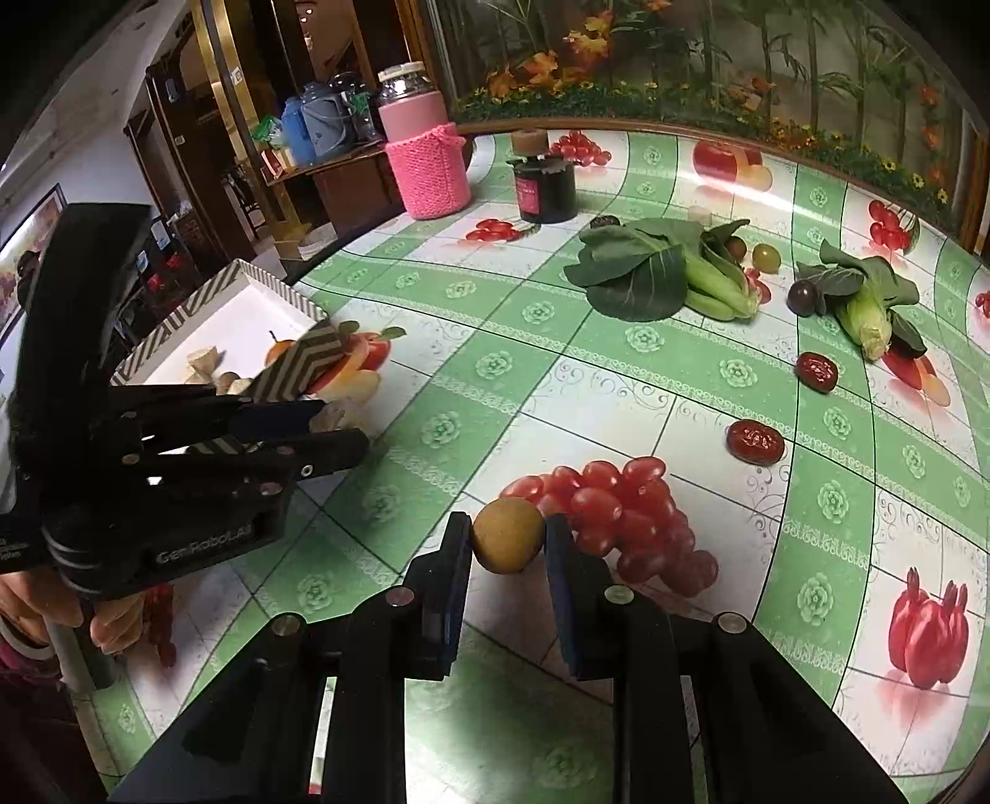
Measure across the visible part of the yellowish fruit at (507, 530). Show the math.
Physical size ≈ 2.4 cm
Edge pixels: (507, 497), (507, 573)
Size in pixels = 573 − 497 = 76 px
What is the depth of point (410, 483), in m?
0.17
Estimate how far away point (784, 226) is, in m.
0.27
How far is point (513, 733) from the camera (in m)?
0.10
